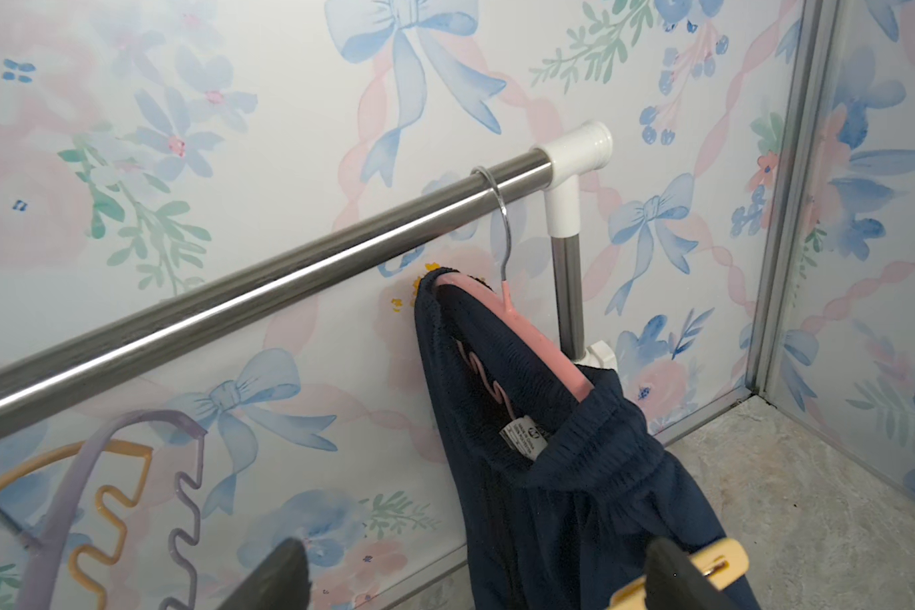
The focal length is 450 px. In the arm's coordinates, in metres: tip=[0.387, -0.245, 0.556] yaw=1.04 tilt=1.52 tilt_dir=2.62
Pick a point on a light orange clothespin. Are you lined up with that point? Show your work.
Light orange clothespin: at (719, 560)
Spot straight below the gripper: below the image
Gap right in the image ≈ 0.082 m
Gap up in the image ≈ 0.054 m
Image right, in the arm's axes = (cos(yaw), sin(yaw)) = (cos(1.04), sin(1.04)) = (0.506, 0.862)
Image up, in the arm's axes = (-sin(yaw), cos(yaw)) = (-0.862, 0.506)
Move = gap right × image right + gap up × image up = 0.082 × (0.506, 0.862) + 0.054 × (-0.862, 0.506) = (-0.005, 0.098) m
Goal = tip + move = (0.387, -0.245) + (-0.005, 0.098) = (0.382, -0.147) m
Length of the move = √((-0.005)² + 0.098²) = 0.098 m
Lined up (within 0.02 m)? 0.098 ≥ 0.02, so no
